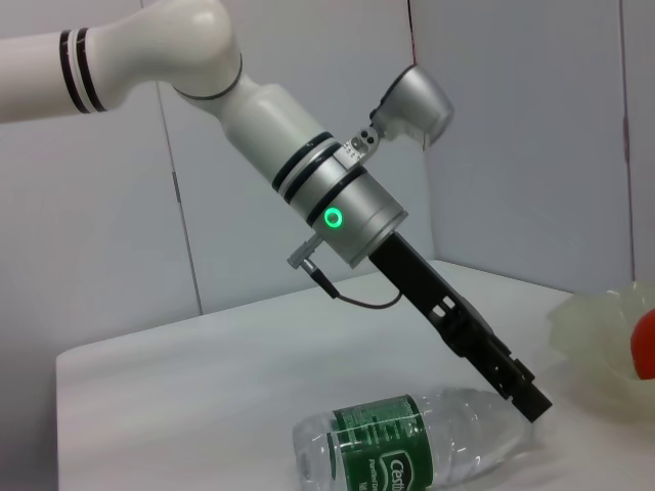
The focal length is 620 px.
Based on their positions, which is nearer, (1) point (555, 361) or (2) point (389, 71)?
(1) point (555, 361)

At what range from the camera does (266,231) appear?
921 millimetres

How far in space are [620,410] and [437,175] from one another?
1.903 feet

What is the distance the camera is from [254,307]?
0.901m

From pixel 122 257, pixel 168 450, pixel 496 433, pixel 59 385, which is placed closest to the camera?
pixel 496 433

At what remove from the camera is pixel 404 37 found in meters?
0.972

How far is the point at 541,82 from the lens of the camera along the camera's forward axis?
750 millimetres

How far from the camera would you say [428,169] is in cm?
102.4

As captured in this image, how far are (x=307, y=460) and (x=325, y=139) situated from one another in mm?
210

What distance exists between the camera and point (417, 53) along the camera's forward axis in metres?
0.982

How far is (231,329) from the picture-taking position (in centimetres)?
80.9

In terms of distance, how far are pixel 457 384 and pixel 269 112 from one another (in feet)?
0.987

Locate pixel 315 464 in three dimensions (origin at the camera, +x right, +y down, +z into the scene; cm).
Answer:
(-1.1, 13.4, 38.3)

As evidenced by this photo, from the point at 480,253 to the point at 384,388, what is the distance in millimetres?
426

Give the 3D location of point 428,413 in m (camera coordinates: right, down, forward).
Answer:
(0.060, 0.108, 0.400)

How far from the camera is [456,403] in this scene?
41.3 centimetres

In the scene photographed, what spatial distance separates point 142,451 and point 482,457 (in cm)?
27.9

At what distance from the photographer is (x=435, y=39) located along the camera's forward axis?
36.54 inches

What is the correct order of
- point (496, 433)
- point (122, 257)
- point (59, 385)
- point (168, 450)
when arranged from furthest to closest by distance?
point (122, 257) > point (59, 385) > point (168, 450) > point (496, 433)

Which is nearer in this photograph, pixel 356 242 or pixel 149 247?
pixel 356 242

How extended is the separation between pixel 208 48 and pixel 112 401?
0.396 m

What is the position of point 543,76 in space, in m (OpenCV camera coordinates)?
(0.250, -0.204, 0.746)

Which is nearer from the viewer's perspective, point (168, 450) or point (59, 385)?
point (168, 450)
